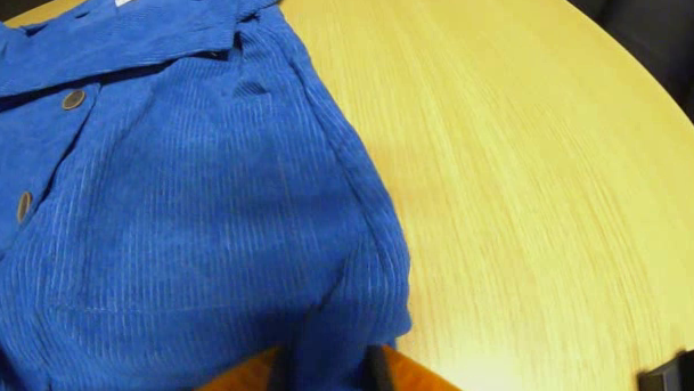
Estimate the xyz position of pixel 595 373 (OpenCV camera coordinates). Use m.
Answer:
(0.139, 0.106, 0.141)

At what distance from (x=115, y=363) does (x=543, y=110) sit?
0.34 m

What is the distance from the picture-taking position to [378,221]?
0.18 meters

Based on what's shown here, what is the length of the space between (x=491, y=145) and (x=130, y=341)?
0.24m

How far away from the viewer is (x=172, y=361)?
0.13m

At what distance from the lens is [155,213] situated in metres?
0.17

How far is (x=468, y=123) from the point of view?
24.0 centimetres

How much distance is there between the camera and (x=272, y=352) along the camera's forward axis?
13.0 cm

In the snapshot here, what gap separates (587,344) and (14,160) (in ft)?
1.36

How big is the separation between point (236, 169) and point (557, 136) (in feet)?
0.75

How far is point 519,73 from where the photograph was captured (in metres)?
0.28

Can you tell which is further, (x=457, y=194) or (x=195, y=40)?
(x=195, y=40)

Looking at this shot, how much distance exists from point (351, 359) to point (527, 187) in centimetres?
15.7

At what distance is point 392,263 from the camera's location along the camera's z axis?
16.3cm

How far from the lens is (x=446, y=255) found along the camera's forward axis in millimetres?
181

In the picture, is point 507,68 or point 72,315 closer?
point 72,315

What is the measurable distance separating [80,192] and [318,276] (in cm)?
14.2

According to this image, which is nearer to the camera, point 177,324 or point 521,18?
point 177,324

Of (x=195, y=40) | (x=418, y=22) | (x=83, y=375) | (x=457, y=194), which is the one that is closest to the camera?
(x=83, y=375)

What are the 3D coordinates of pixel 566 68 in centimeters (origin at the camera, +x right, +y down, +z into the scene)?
(22.4, -14.7, 30.0)

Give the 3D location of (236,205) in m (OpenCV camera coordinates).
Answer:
(-0.056, 0.006, 0.180)

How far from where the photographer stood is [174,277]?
0.15 m

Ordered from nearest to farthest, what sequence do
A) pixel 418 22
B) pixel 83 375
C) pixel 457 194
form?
pixel 83 375 < pixel 457 194 < pixel 418 22
